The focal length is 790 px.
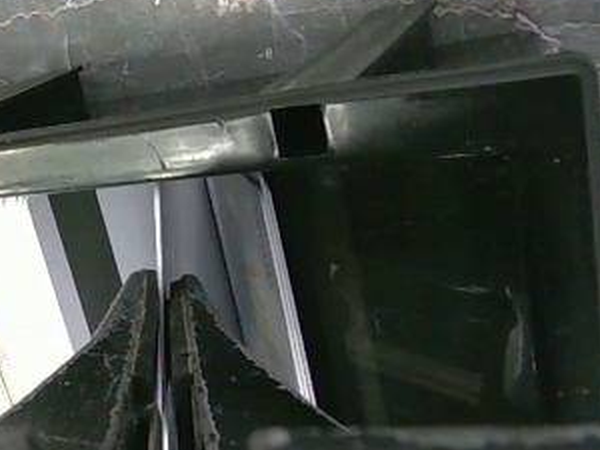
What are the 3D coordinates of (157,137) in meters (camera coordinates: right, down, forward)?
(-0.022, -0.013, 0.118)

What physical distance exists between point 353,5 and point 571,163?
82 mm

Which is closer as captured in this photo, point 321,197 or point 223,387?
point 223,387

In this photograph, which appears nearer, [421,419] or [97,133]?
[97,133]

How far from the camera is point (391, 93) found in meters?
0.107

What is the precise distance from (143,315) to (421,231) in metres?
0.081

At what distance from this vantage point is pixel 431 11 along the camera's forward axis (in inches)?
6.53

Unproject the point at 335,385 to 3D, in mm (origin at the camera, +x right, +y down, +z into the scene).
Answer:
(8, 41, 206)

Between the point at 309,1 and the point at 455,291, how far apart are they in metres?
0.073

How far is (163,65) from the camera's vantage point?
19.5 cm

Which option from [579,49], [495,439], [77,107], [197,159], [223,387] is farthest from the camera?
[77,107]

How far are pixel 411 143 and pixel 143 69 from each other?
0.350 ft

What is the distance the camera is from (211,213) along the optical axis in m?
0.183

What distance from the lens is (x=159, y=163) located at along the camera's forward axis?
0.120 metres

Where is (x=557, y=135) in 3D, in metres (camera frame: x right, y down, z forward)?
(0.032, -0.012, 0.106)

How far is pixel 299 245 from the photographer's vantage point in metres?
0.189

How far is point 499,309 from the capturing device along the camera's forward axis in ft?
0.594

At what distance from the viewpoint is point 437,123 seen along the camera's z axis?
0.107 m

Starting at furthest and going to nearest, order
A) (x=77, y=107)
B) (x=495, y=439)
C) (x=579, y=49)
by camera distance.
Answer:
(x=77, y=107) → (x=579, y=49) → (x=495, y=439)

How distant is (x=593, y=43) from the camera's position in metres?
0.165

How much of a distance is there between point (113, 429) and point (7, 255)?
0.108 metres

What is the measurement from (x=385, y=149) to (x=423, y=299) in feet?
0.269

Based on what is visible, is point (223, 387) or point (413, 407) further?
point (413, 407)
